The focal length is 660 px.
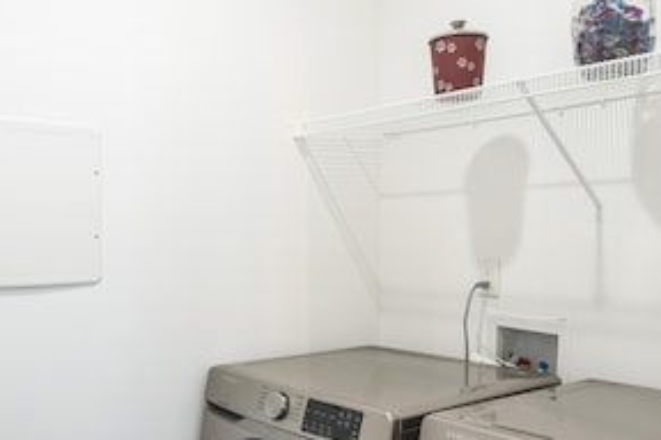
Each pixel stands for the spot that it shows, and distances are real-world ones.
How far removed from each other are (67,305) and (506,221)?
1268 millimetres

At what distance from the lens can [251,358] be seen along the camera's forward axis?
1.97m

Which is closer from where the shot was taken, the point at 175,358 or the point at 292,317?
the point at 175,358

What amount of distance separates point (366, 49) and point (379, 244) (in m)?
0.69

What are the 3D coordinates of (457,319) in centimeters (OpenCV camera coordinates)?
(38, 32, 213)

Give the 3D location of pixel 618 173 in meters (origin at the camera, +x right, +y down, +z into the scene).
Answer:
(0.71, -0.11, 1.83)

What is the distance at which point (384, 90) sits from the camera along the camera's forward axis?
2418 millimetres

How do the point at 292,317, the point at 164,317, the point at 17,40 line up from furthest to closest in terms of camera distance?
the point at 292,317, the point at 164,317, the point at 17,40

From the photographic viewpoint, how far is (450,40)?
187 centimetres

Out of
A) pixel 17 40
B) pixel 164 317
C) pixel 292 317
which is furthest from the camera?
pixel 292 317

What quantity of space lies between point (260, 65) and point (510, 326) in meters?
1.07

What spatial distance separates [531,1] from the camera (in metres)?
2.04

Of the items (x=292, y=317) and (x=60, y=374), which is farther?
(x=292, y=317)

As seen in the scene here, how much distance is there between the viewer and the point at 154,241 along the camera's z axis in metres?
1.75

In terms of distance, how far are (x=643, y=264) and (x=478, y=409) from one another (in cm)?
64

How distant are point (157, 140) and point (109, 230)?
0.29 metres

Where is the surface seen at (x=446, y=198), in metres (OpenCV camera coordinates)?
(0.35, -0.06, 2.19)

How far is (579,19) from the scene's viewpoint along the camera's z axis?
161cm

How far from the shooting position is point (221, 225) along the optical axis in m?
1.91

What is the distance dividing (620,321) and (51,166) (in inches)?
58.6

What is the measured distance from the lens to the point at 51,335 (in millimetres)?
1527

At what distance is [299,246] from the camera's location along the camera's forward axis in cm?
213

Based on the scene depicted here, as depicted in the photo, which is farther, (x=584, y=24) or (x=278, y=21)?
(x=278, y=21)
